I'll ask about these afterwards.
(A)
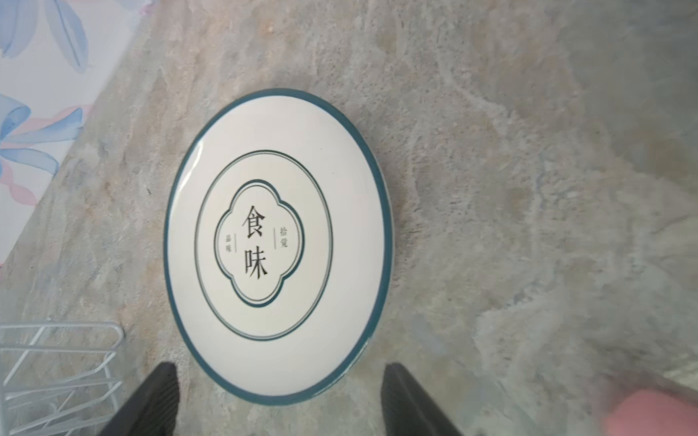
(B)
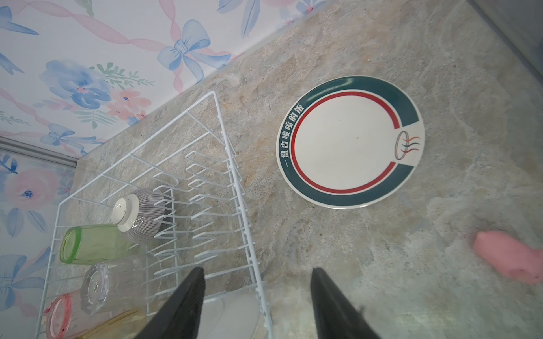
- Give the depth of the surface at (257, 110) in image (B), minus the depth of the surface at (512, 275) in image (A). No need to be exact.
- 219 millimetres
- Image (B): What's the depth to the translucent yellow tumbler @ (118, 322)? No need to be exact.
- approx. 325 millimetres
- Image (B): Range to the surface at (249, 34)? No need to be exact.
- approx. 445 millimetres
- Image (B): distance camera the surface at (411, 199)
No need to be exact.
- approx. 233 millimetres
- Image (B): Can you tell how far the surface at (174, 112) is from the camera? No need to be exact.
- approx. 522 millimetres
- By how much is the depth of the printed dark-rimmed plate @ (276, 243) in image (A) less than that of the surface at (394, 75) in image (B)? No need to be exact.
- 63 millimetres
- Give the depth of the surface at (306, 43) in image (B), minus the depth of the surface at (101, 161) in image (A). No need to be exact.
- 49 millimetres
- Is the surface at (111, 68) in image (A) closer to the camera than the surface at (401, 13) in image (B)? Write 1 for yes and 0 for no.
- 0
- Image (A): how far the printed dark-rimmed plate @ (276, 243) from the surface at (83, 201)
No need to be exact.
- approx. 287 millimetres
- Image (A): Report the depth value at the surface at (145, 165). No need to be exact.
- approx. 289 millimetres
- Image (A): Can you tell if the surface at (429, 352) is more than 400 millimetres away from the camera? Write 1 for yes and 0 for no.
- 0
